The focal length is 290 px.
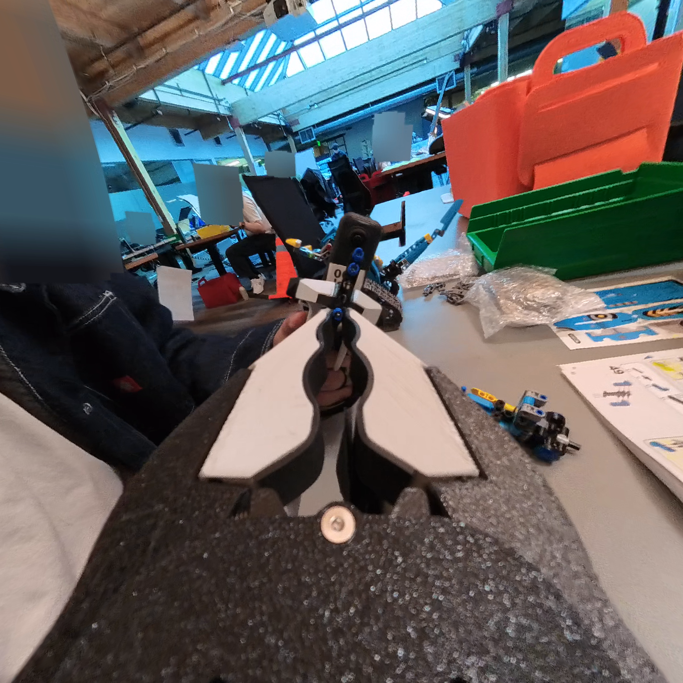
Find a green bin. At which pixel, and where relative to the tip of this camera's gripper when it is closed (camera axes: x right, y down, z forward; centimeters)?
(576, 229), offset (32.1, -13.7, 23.7)

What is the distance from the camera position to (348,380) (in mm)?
272

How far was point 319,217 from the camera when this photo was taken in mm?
4067

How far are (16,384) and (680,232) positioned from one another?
768 mm

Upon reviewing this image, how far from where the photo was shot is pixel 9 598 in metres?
0.20

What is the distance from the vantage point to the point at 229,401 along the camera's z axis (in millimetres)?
82

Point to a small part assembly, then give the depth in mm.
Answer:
(536, 421), 221 mm

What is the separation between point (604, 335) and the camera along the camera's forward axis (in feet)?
1.06

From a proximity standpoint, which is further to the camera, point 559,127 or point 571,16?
point 571,16

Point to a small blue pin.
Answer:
(336, 314)

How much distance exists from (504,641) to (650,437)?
270mm

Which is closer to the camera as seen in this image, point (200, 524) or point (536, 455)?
point (200, 524)

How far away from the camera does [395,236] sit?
43.81 inches

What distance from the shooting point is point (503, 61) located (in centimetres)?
492.8

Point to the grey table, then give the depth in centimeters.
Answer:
[462, 354], 36.4 centimeters

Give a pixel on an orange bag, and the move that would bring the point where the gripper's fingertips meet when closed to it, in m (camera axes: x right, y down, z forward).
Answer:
(554, 122), offset (0.368, -0.363, 0.341)

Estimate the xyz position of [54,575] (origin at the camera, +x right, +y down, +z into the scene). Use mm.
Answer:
(-224, 183, 224)

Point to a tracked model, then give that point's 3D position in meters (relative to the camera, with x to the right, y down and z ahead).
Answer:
[388, 295], at (0.074, -0.072, 0.451)

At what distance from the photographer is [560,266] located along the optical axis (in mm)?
426

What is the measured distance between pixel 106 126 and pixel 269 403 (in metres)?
6.51

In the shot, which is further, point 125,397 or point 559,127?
point 559,127

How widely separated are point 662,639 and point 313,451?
0.709 feet

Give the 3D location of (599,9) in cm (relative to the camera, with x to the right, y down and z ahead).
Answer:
(399.4, -514.6, 444.1)
